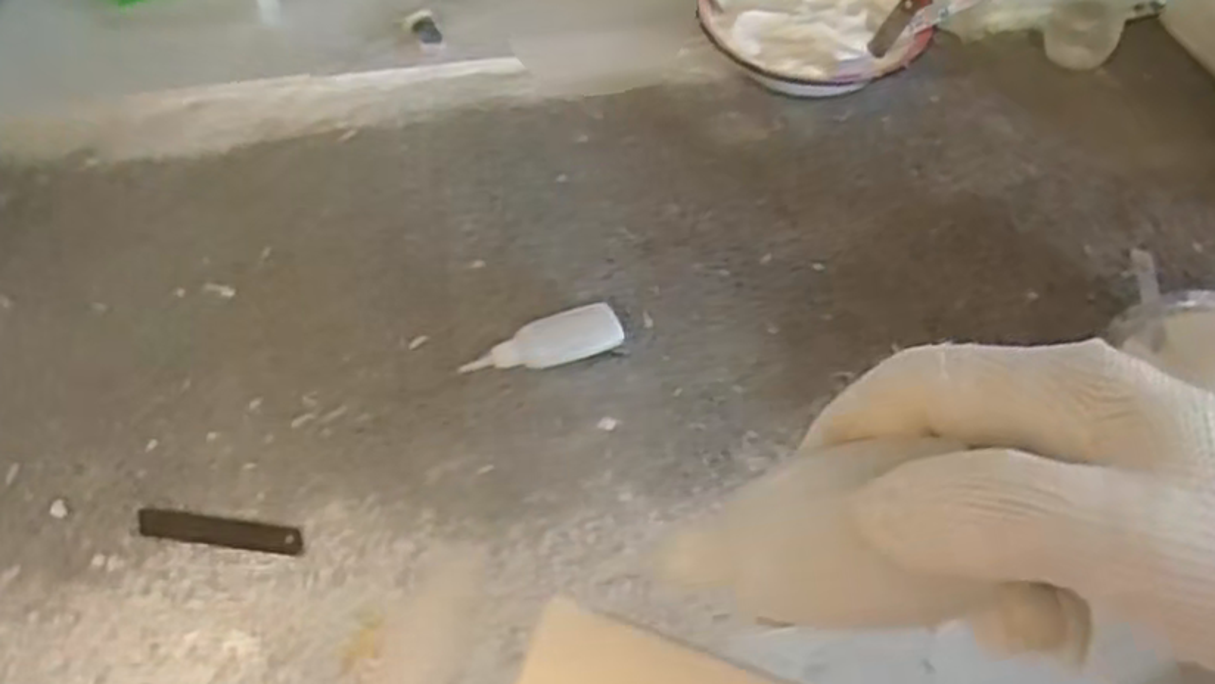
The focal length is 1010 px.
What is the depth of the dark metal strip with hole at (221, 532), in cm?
56.0
